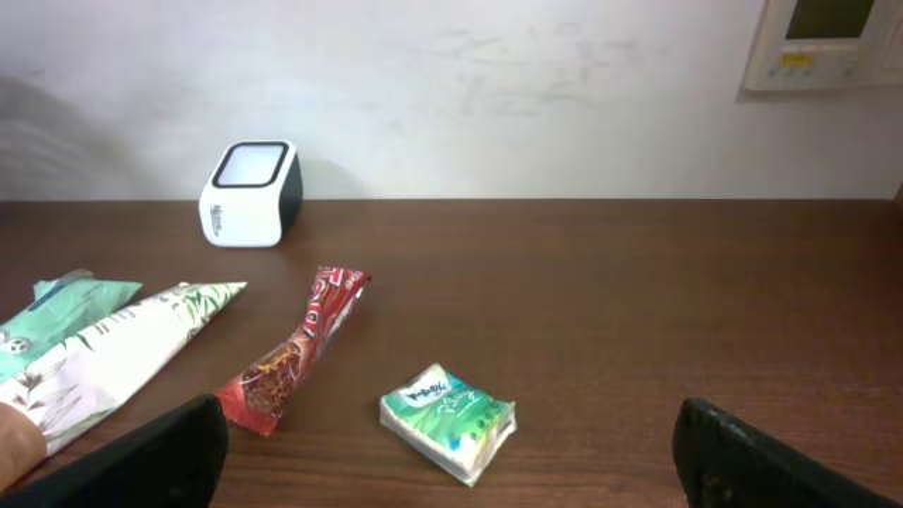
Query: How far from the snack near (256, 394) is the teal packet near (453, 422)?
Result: They're about 14 cm apart.
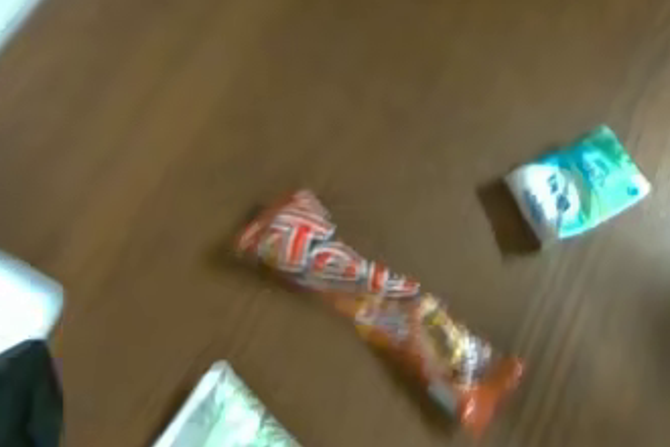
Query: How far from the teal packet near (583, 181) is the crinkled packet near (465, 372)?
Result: They're about 14 cm apart.
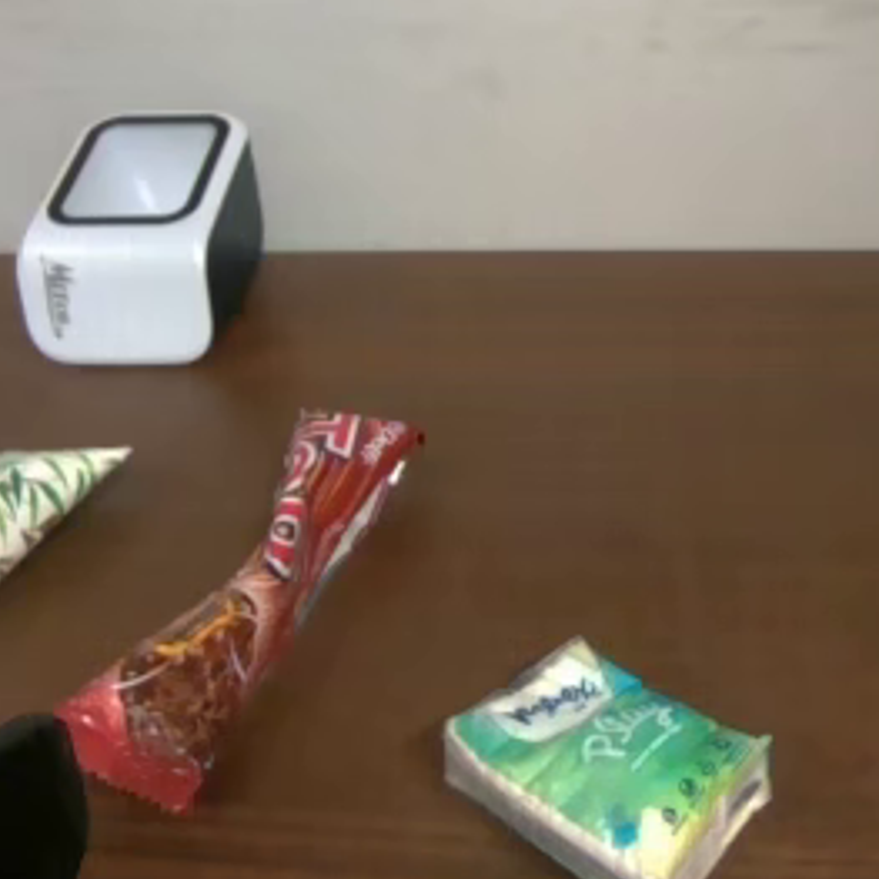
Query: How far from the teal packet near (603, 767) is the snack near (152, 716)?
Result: They're about 13 cm apart.
